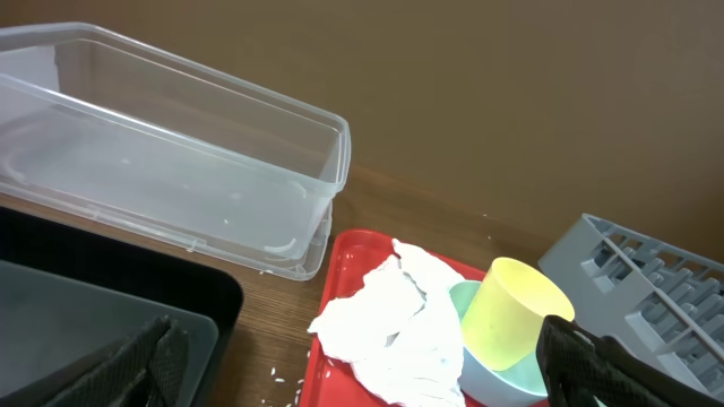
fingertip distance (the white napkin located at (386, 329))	0.23 m
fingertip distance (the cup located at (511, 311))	0.24 m
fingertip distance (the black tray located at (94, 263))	0.25 m
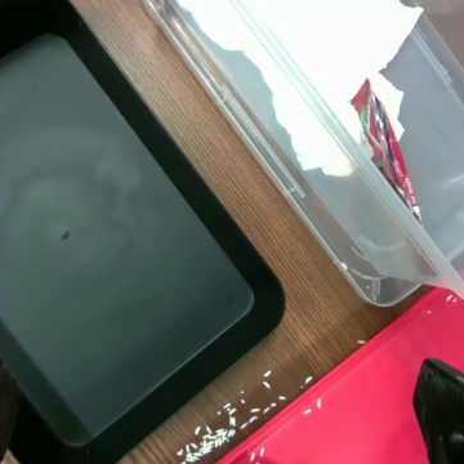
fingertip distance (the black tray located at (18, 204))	0.24 m
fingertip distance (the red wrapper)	0.22 m
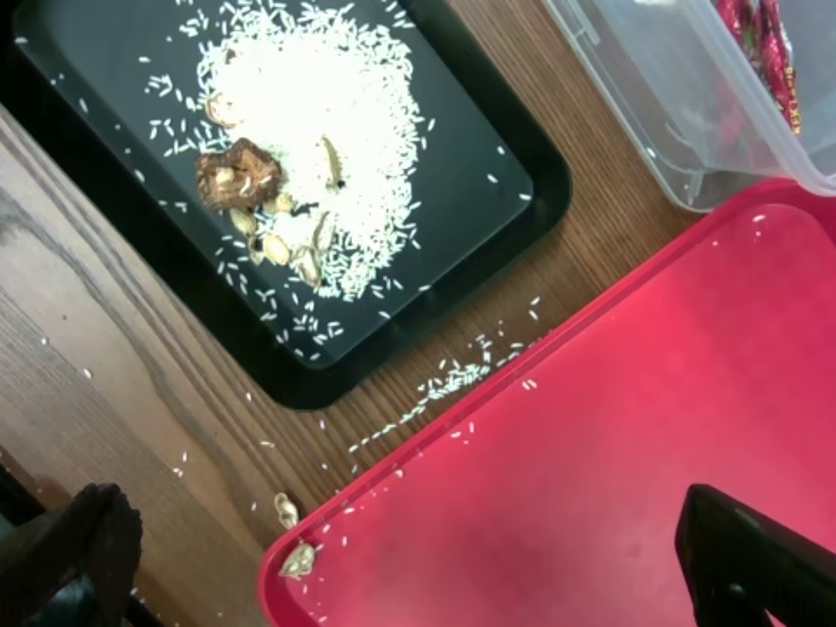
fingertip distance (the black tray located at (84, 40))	0.31 m
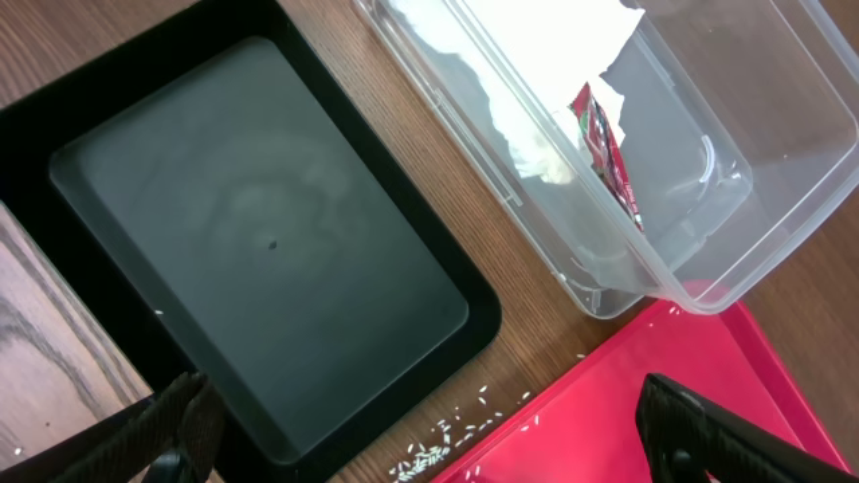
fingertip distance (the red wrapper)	0.24 m
